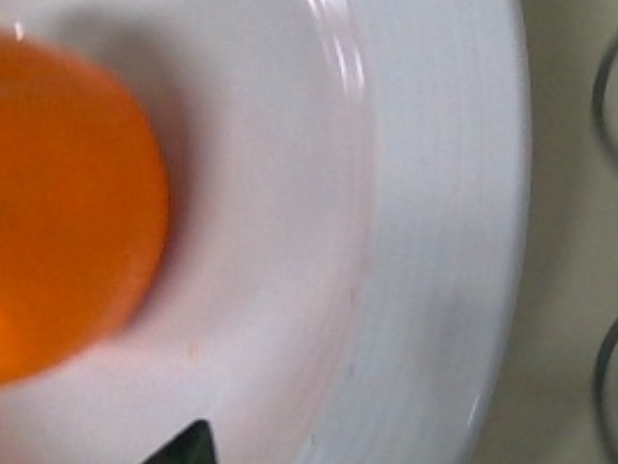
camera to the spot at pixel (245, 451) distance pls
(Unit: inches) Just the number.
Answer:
7.3
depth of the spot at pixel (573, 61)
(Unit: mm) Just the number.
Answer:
152
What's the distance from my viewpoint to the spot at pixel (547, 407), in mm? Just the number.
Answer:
150
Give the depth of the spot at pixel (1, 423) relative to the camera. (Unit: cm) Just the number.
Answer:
23.7
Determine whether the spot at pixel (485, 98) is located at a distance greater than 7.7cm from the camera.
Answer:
yes
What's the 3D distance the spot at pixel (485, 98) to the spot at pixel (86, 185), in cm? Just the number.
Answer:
8.0
